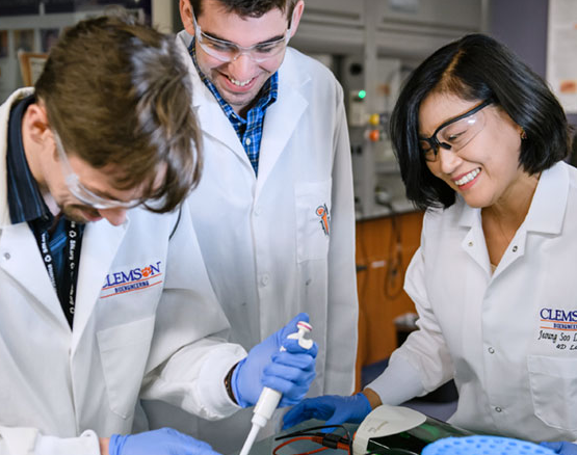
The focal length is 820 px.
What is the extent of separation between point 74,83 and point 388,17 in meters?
3.20

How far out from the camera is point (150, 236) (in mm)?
1556

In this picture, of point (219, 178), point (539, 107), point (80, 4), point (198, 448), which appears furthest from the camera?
point (80, 4)

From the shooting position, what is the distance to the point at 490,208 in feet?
6.02

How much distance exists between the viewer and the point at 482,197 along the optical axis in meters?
1.67

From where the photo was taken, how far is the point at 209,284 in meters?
1.69

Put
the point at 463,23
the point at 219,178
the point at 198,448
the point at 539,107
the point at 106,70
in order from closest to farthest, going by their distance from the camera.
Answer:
the point at 106,70 → the point at 198,448 → the point at 539,107 → the point at 219,178 → the point at 463,23

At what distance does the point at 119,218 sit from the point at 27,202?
0.56ft

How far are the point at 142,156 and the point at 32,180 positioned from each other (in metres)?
0.30

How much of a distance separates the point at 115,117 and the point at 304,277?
1.11 metres

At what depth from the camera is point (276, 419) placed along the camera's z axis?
2.06 metres

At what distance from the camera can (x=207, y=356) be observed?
1.57 metres

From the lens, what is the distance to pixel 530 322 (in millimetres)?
1692

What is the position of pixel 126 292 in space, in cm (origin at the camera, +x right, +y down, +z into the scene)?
(-30, 12, 150)

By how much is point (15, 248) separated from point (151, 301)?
1.03ft

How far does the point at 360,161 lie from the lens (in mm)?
4035

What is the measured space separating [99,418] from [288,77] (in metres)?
1.07

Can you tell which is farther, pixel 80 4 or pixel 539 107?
pixel 80 4

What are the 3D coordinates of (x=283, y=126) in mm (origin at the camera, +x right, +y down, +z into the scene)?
(-13, -254, 2080)

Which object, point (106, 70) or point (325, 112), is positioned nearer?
point (106, 70)

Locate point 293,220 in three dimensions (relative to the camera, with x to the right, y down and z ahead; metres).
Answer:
(0.01, -0.02, 2.09)

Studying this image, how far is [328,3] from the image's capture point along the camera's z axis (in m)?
3.68
